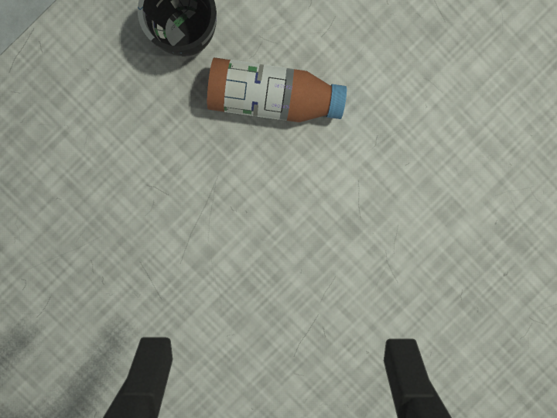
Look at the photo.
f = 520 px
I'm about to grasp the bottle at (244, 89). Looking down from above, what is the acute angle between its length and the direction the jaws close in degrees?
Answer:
7
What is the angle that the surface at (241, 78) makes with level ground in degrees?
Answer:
10
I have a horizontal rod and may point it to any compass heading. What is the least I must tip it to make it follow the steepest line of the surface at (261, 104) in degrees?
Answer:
39
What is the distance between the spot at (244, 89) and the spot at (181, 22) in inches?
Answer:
3.9
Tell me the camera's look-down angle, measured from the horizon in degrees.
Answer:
87
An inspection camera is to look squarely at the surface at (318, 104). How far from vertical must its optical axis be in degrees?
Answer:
35
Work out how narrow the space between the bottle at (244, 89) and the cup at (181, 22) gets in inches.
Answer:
0.5
